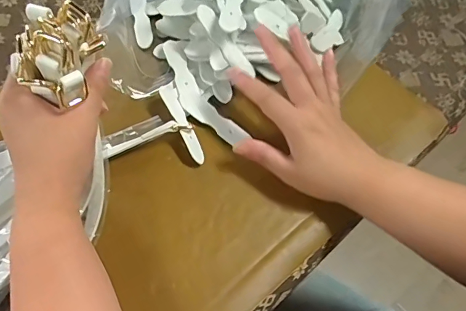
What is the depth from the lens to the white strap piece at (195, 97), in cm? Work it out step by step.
Opposite edges: (163, 45), (237, 143)
True size across the view: about 12.5 cm
Apparent size = sqrt((237 - 163)^2 + (143 - 45)^2) = 123 px
Focal length: about 420 px
Distance = focal length * true size / apparent size = 420 * 12.5 / 123 = 42.7 cm
